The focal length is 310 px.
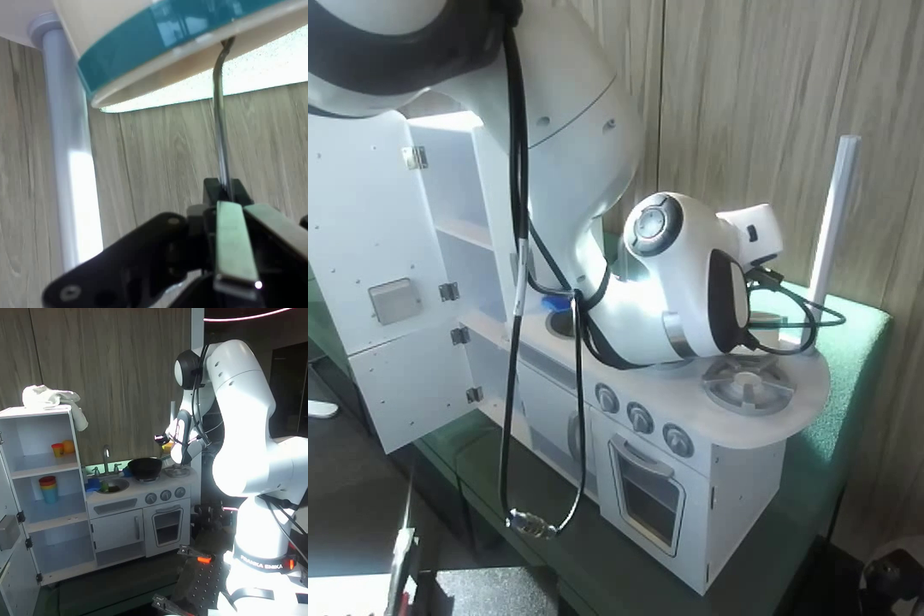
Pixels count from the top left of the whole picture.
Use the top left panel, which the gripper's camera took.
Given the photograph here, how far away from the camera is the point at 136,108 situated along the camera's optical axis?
68.1 centimetres

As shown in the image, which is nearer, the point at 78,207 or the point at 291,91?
the point at 78,207

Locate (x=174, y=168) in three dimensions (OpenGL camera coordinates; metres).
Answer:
(0.043, -0.030, -0.661)

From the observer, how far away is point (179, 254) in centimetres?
11.7

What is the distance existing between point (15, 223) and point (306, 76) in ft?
2.137

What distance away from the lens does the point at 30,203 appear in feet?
2.039

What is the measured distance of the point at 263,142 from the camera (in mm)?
653

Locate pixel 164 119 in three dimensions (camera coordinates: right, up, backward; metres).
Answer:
(0.022, 0.074, -0.678)

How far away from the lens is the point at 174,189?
2.147 feet

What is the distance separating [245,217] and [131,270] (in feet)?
0.208

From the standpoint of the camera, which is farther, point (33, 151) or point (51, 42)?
point (33, 151)

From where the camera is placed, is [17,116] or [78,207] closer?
[78,207]

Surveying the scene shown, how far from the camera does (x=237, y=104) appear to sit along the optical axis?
2.197ft

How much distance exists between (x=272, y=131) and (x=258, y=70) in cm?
14.3

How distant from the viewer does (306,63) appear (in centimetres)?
57.9

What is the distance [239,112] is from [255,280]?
2.053ft

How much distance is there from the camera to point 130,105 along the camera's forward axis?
0.663m
